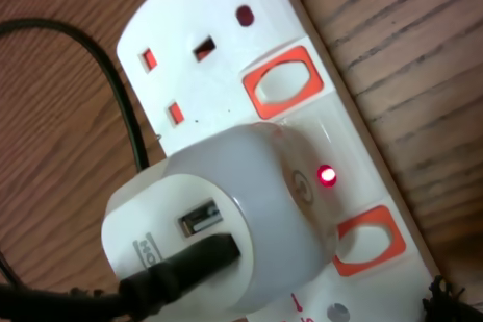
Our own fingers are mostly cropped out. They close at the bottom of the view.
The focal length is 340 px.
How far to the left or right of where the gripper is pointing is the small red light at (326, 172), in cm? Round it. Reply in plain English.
The side offset from the fingertips to the small red light at (326, 172) works out to 2 centimetres to the right.
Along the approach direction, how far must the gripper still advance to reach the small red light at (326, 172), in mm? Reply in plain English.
Projected onto the approach axis, the distance from the fingertips to the small red light at (326, 172) comes to 23 millimetres.
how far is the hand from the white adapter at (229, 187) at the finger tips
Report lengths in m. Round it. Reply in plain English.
Straight-line range from the fingertips to the white adapter at (229, 187): 0.04 metres.
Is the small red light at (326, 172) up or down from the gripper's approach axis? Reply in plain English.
In the tool frame, the vertical direction toward the small red light at (326, 172) is up.
